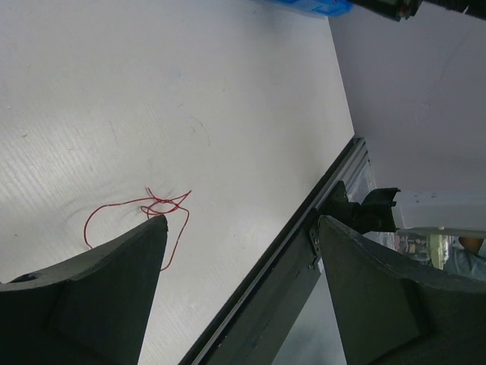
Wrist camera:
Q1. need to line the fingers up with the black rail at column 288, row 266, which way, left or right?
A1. Right

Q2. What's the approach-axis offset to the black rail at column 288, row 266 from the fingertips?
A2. 0.152 m

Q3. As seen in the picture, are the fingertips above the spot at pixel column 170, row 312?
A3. Yes

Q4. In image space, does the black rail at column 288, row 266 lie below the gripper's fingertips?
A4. Yes

